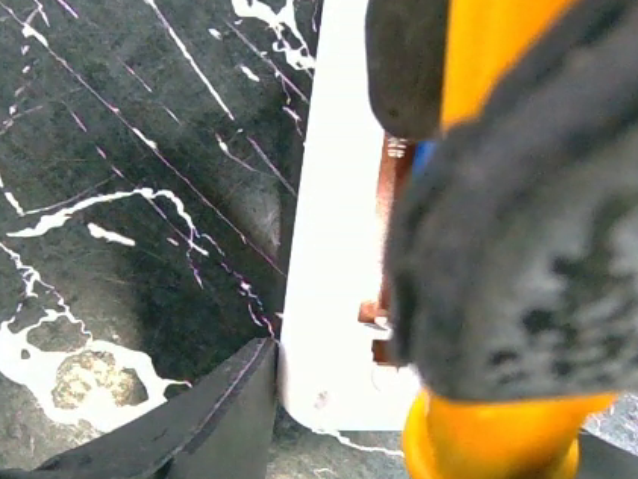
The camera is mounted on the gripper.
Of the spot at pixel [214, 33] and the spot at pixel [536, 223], the spot at pixel [214, 33] is lower.
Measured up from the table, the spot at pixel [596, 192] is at 12 cm.
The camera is 15 cm above the table.
